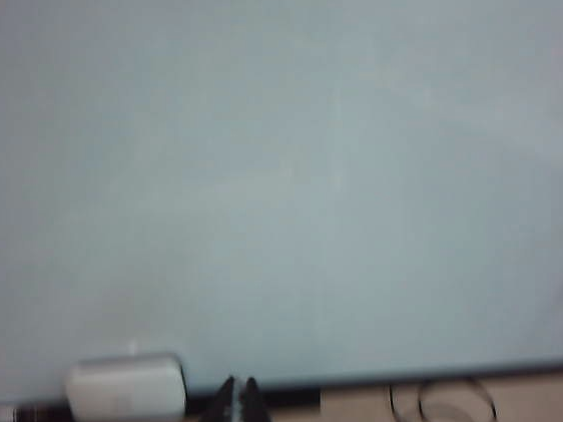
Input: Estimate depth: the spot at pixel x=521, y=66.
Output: About 396 millimeters
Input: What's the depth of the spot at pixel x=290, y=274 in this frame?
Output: About 473 millimeters
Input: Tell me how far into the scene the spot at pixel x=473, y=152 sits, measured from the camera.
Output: About 422 millimeters
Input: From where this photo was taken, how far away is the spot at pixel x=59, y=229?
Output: About 474 millimeters
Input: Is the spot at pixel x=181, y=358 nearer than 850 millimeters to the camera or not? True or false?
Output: True
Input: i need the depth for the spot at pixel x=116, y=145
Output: About 442 millimeters
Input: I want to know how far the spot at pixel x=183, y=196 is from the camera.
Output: About 454 millimeters
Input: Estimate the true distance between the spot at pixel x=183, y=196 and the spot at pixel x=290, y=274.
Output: About 134 millimeters
